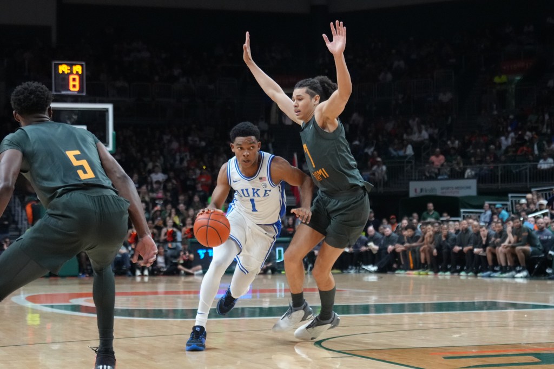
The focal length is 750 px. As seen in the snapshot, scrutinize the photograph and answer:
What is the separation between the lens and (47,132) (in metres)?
4.13

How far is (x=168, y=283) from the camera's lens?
46.4ft

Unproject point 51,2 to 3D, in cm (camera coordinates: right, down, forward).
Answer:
(-809, -651, 2698)

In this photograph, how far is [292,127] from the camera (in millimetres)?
27984

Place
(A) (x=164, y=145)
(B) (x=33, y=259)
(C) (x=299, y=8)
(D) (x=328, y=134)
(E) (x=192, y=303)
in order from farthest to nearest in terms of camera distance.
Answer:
(C) (x=299, y=8)
(A) (x=164, y=145)
(E) (x=192, y=303)
(D) (x=328, y=134)
(B) (x=33, y=259)

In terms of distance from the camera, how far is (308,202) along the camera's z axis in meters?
6.07

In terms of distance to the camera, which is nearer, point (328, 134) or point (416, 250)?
point (328, 134)

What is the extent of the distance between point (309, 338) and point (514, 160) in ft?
55.1

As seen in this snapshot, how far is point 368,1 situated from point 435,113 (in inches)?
256

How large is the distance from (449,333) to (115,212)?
344 cm

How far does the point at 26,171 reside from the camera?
4109 millimetres

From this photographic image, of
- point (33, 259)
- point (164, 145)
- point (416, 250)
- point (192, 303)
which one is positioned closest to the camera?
point (33, 259)

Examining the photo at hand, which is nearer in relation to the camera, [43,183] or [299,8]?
[43,183]

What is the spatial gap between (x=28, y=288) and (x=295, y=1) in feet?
67.0

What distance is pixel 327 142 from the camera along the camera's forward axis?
5945 mm

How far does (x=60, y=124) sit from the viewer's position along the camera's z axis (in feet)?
13.9

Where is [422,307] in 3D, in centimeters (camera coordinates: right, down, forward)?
(171, 144, 882)

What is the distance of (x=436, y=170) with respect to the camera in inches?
884

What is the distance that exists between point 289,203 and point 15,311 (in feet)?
48.9

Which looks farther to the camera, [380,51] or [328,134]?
[380,51]

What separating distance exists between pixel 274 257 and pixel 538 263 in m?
6.08

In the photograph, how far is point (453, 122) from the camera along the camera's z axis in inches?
1004

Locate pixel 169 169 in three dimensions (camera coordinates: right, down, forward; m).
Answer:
(-3.47, -0.50, 24.17)
